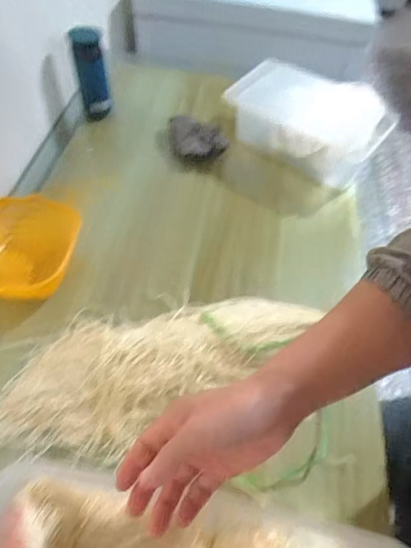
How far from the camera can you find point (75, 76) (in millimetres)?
824

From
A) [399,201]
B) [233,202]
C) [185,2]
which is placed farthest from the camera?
[399,201]

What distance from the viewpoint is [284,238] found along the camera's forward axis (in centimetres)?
74.3

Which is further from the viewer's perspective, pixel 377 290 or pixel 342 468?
pixel 342 468

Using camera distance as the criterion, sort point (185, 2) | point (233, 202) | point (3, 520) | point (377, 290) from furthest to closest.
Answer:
point (185, 2) → point (233, 202) → point (3, 520) → point (377, 290)

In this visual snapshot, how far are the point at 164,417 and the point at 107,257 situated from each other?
0.498 m

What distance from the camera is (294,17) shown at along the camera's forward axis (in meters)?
1.035

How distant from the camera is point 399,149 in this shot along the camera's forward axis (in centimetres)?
210.3

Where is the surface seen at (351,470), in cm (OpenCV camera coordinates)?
(17.8, 24.0, 48.1)

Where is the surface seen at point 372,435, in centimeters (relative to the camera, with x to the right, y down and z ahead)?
(20.9, 20.1, 49.3)

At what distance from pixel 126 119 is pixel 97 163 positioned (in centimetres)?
14.8

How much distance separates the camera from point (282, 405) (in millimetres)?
281

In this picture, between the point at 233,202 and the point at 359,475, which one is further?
the point at 233,202

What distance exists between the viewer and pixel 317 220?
72.7 cm

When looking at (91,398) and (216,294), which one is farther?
(216,294)

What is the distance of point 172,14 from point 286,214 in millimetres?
778

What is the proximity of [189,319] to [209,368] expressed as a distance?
8.8cm

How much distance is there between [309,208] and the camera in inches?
28.97

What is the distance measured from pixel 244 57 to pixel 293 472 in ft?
3.801

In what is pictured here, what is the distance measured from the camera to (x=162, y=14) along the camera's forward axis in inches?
44.30

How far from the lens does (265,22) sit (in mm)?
1067

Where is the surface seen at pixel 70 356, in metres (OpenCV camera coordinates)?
(-0.177, 0.108, 0.516)

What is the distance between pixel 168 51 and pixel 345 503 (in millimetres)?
1246
